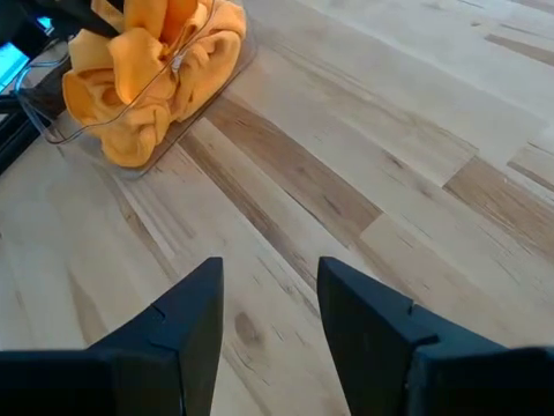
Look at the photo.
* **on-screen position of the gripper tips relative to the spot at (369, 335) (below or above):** above
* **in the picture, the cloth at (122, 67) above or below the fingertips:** above
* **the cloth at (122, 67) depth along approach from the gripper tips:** 29.4 cm
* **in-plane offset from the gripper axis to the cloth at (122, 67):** left by 12.7 cm, up by 5.7 cm
